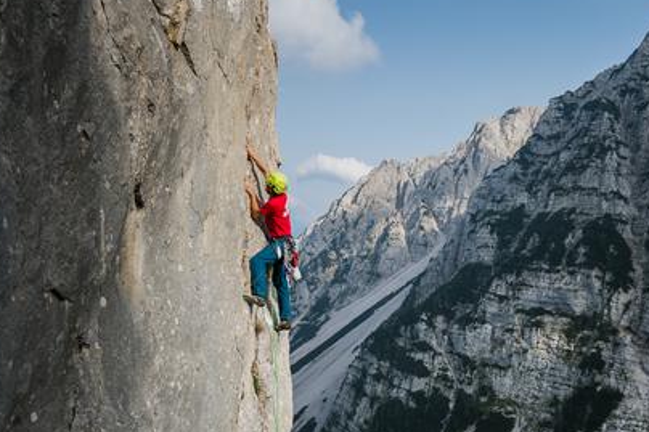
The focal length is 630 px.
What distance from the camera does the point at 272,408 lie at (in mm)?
21471

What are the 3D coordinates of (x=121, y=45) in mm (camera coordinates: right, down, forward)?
(-3682, -3082, 11639)

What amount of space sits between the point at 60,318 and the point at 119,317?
1595 mm

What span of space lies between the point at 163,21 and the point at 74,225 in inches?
205

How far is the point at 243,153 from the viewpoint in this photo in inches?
737

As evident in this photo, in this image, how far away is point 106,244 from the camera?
11.3 m

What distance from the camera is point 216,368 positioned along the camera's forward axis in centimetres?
1574

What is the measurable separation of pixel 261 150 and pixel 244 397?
800cm

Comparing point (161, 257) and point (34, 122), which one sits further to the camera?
point (161, 257)

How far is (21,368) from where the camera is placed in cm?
939

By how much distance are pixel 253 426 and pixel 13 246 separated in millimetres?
12363

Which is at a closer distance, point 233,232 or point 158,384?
point 158,384

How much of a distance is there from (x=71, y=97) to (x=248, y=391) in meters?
11.6

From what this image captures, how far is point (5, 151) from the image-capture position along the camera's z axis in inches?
356

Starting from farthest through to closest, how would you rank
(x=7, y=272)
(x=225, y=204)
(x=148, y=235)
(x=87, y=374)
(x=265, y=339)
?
(x=265, y=339), (x=225, y=204), (x=148, y=235), (x=87, y=374), (x=7, y=272)

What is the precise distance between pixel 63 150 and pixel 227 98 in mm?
7411

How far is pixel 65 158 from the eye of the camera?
10.3m

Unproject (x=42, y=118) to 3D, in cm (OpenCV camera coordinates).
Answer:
(-428, -148, 974)

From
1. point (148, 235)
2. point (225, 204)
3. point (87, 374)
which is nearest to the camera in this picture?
point (87, 374)

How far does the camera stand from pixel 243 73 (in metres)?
18.8

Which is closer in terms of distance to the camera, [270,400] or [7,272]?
[7,272]

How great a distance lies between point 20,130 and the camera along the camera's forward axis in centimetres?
932

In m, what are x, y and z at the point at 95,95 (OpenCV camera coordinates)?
(-3.91, -2.05, 10.95)
